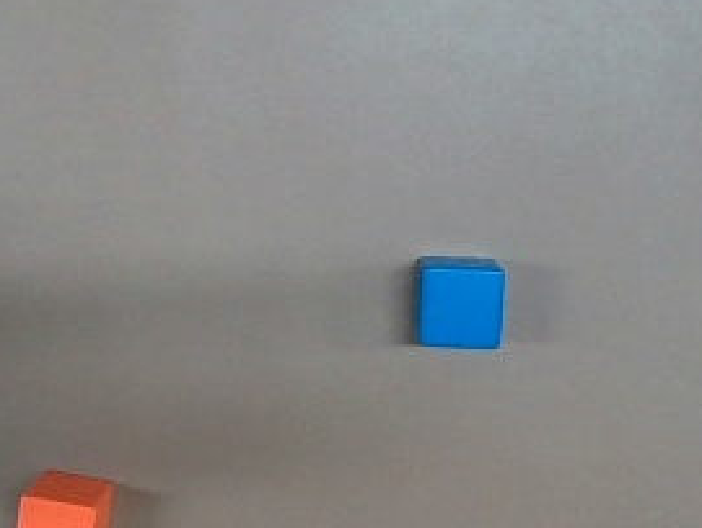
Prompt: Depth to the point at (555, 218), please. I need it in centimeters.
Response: The point at (555, 218) sits about 64.5 cm away.

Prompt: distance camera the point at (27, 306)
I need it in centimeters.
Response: Close to 66.2 cm.

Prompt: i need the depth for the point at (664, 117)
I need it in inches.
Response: Looks like 24.9 in.

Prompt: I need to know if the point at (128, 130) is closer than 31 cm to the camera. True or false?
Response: false

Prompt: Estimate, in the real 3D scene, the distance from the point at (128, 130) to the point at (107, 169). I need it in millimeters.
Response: Around 29 mm, point to point.

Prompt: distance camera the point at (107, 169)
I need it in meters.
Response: Approximately 0.648 m.

